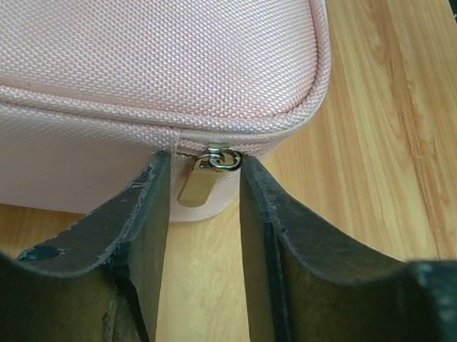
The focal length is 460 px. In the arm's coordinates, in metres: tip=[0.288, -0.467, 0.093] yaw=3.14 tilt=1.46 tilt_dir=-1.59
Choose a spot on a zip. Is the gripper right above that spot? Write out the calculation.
Zip: at (217, 161)
Where the gripper would land: (204, 163)
Error right in the picture ≈ 0.002 m
Error up in the picture ≈ -0.004 m
Picture right, in the arm's axes = (cos(yaw), sin(yaw)) = (cos(3.14), sin(3.14)) = (-1.000, 0.002)
Picture up, in the arm's axes = (-sin(yaw), cos(yaw)) = (-0.002, -1.000)
Move = error right × picture right + error up × picture up = 0.002 × (-1.000, 0.002) + (-0.004) × (-0.002, -1.000) = (-0.002, 0.004) m
Goal = tip + move = (0.288, -0.467) + (-0.002, 0.004) = (0.286, -0.463) m
Length of the move = √((-0.002)² + 0.004²) = 0.004 m
Lined up (within 0.02 m)? 0.004 < 0.02, so yes
